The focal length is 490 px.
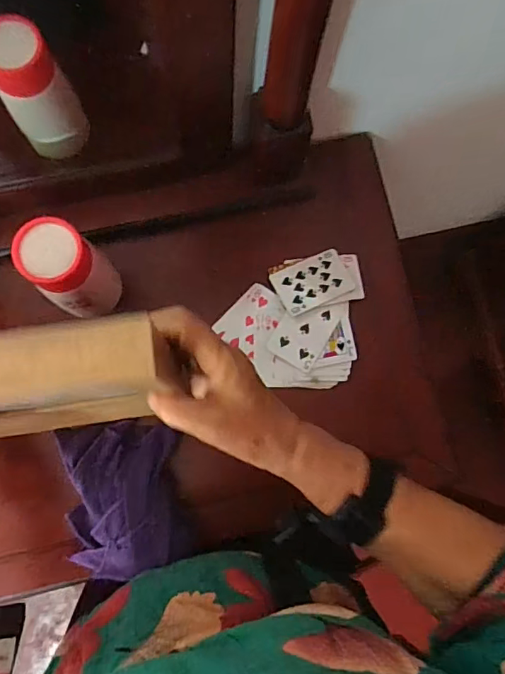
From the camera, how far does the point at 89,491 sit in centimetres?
50.0

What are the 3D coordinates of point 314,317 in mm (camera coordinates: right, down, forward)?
(70, -22, 556)

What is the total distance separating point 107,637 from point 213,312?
0.353m

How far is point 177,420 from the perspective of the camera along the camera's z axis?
337 mm

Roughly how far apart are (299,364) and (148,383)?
0.309 meters

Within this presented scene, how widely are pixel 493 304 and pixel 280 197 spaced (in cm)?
67.0

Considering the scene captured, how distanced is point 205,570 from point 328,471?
161mm

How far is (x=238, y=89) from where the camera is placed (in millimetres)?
472

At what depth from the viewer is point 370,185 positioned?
594mm

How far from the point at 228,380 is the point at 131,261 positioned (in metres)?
0.299

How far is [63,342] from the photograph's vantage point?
10.07 inches

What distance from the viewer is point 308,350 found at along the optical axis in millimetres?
551

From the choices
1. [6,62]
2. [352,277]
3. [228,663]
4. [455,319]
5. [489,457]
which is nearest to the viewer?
[228,663]

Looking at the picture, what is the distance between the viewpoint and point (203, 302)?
607 mm

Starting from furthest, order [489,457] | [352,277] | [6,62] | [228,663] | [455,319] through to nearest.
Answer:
[455,319], [489,457], [352,277], [6,62], [228,663]

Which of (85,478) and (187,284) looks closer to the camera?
(85,478)

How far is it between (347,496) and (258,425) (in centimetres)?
8.7

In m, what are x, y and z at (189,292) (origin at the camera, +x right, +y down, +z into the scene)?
(-0.077, -0.054, 0.605)

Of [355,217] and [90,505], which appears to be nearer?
[90,505]

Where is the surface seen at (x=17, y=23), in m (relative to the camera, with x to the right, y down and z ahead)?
(-0.211, -0.281, 0.443)

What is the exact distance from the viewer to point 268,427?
346mm

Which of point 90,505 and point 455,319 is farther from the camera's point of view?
point 455,319

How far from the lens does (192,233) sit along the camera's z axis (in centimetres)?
58.6
